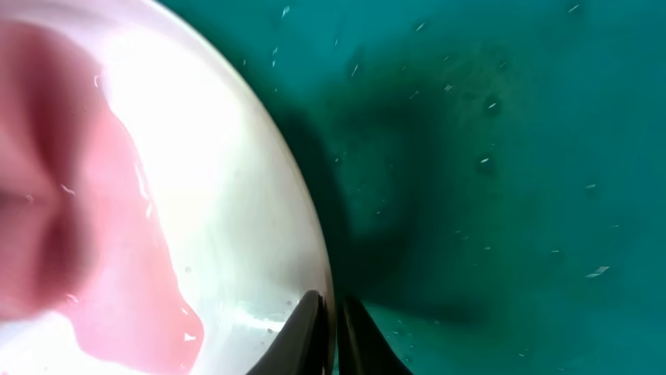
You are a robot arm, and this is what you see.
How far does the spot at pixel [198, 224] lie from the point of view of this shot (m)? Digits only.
0.108

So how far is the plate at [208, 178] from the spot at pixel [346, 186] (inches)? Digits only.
1.7

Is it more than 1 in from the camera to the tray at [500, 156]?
Yes

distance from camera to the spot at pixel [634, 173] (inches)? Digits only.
3.4

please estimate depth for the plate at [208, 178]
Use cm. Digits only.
10.4

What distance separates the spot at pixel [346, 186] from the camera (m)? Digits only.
0.100

